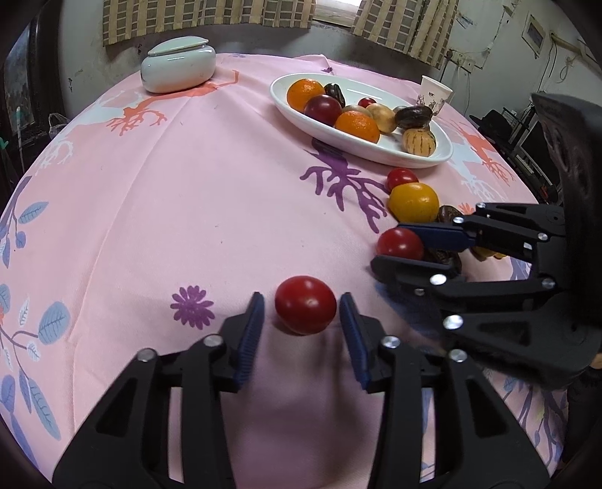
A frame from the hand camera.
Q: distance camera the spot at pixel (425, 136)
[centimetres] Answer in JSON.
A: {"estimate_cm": 21.7}
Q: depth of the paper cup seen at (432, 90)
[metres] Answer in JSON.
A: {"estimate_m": 0.338}
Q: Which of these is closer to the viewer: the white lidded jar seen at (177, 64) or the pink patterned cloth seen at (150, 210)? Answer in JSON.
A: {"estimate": "pink patterned cloth"}
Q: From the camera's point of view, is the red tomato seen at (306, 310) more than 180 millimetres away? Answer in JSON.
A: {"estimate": false}
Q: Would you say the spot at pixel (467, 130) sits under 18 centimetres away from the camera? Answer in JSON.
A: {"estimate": false}
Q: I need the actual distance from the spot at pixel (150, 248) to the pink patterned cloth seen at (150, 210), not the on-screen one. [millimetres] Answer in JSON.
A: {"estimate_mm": 34}
